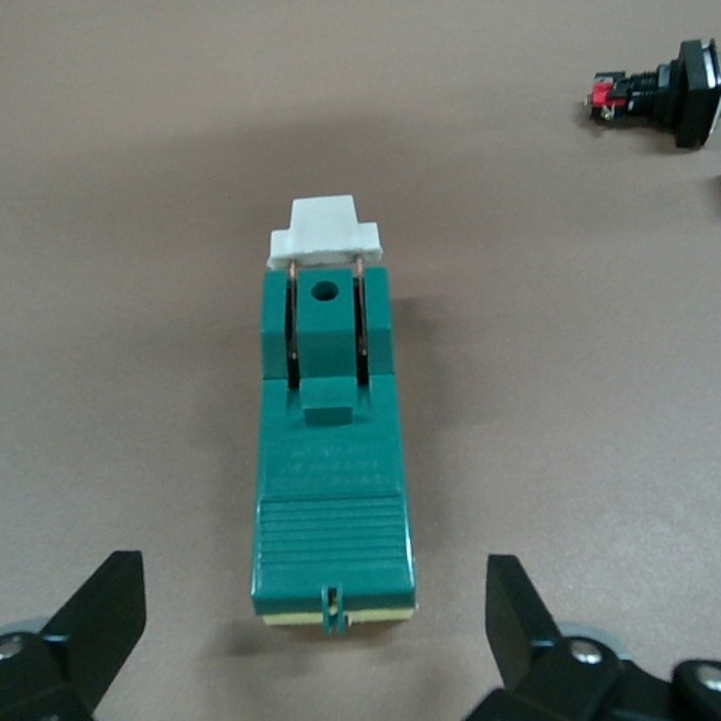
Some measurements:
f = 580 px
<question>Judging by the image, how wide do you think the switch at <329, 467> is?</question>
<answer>About 4.2 cm.</answer>
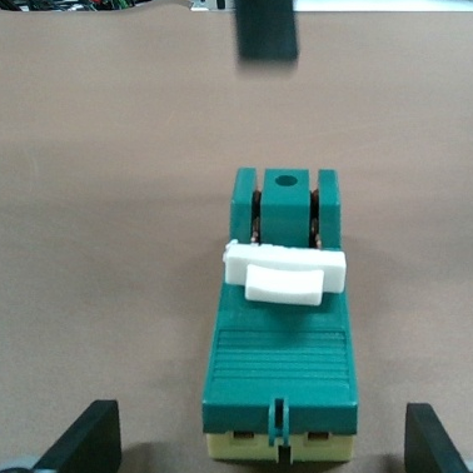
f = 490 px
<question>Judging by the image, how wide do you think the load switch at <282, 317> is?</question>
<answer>About 4.2 cm.</answer>
